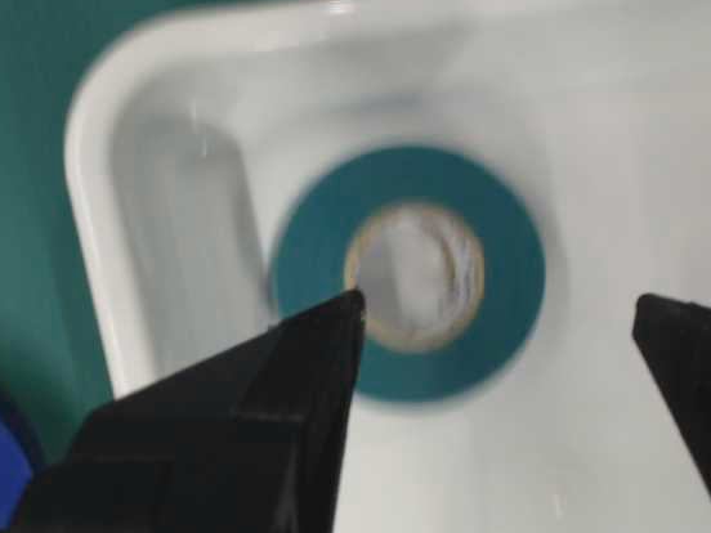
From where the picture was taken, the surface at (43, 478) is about 7.7cm away.
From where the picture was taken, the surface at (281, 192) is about 22.4cm away.
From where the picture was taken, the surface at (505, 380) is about 24.3cm away.
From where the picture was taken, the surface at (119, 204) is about 18.5cm away.
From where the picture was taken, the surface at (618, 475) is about 25.3cm away.
